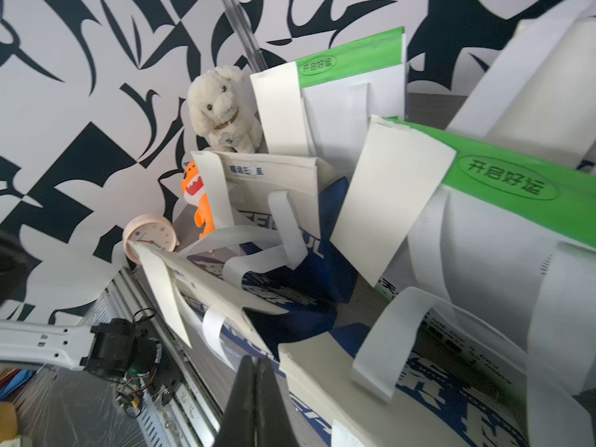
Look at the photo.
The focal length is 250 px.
Input: Please tell me whether the point at (130, 302) or the point at (526, 94) is farther from the camera.
Output: the point at (130, 302)
Input: Checking: how far is the point at (51, 294) from my camera right now in mm? Roughly is fine.
Output: approx. 570 millimeters
Input: How far does the camera sit from the point at (455, 247) in mm? Roughly is fine.
Output: approx. 203 millimeters
Input: How far away from the viewer does the point at (319, 78) sit in mm? Roughly is fine.
Output: approx. 336 millimeters
